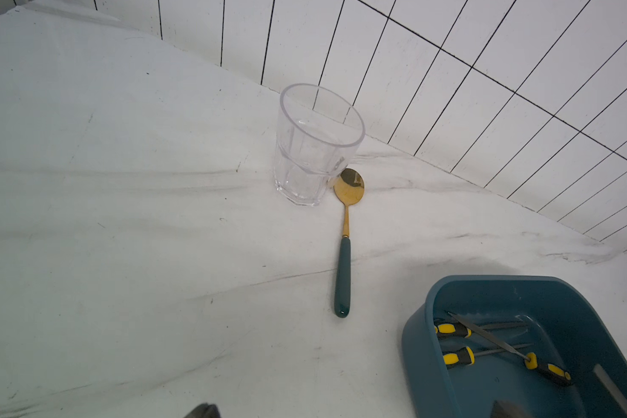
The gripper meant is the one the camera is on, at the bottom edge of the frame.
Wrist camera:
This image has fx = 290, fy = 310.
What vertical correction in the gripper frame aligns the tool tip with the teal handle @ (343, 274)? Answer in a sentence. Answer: For the arm to point straight at the teal handle @ (343, 274), its up/down shift in the tool frame is 5.8 cm down.
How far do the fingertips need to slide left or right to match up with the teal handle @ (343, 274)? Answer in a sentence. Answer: Taken left-right from the claw, the teal handle @ (343, 274) is located 0.3 cm to the left.
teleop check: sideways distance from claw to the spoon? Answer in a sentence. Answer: The off-center distance of the spoon from the gripper centerline is 0.3 cm to the right.
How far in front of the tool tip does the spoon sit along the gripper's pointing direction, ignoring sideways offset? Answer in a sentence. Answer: Ignoring sideways offset, the spoon is ahead of the fingertips along the gripper's axis by 27.6 cm.
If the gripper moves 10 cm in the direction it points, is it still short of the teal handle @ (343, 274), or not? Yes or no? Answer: yes
